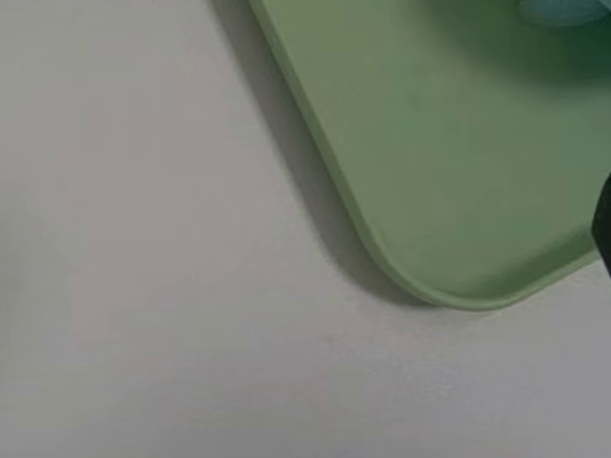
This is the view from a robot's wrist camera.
The distance between the lens and the surface at 499,166 is 28.2 cm.
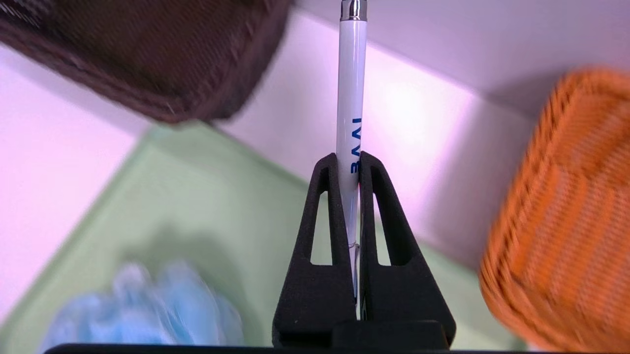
The distance between the lens and the pen located at 352,98 is 10.2 cm.
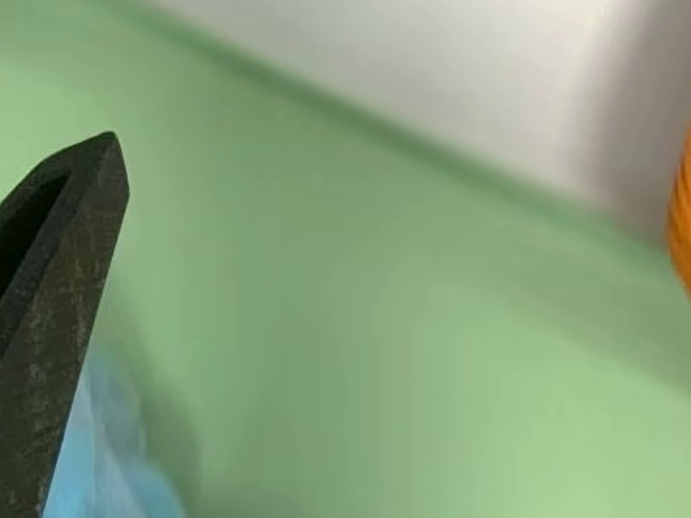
The distance between the lens and the tray located at 411,422 is 35.3 cm.
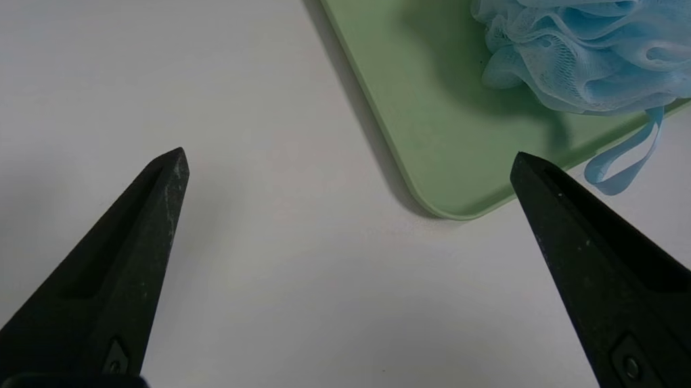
The distance between the lens and the surface at 293,334 is 23.7 cm.
